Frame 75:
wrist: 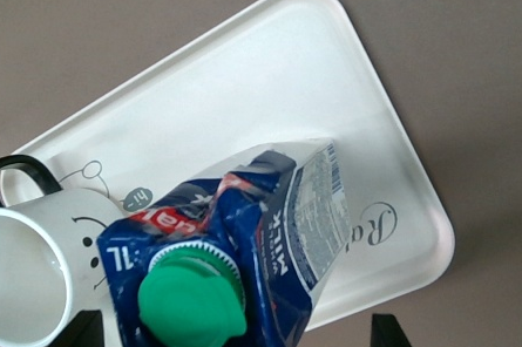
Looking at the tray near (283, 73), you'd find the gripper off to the left in this shot.
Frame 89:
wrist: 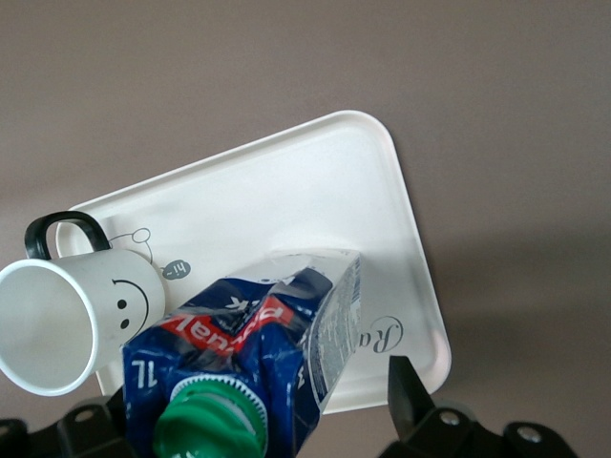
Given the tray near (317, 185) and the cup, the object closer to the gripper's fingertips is the tray.
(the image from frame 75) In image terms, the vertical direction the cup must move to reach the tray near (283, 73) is up.
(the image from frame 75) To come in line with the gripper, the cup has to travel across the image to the right.
